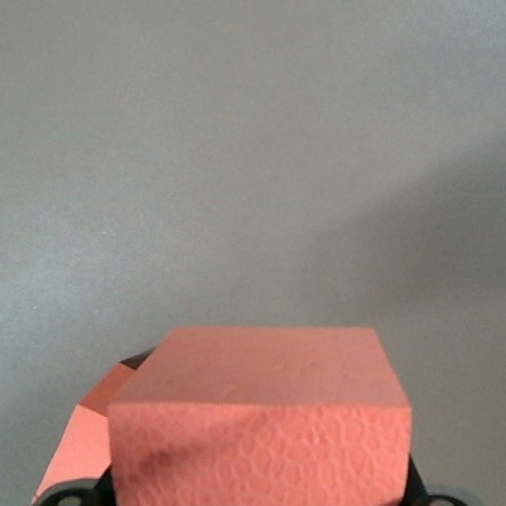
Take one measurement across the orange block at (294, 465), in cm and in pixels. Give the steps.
Physical size ≈ 5.8 cm
Endpoints: (113, 465), (407, 465)
Apparent size = 407 − 113 = 294 px
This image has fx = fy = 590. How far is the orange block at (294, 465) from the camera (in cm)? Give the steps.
Distance from the camera = focal length × physical size ÷ apparent size = 590 × 5.8 ÷ 294 = 11.6 cm
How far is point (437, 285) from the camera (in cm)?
31.6
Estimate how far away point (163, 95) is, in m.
0.304
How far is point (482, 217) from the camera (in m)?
0.311
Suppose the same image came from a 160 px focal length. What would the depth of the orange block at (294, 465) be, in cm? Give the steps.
Distance from the camera = focal length × physical size ÷ apparent size = 160 × 5.8 ÷ 294 = 3.2 cm
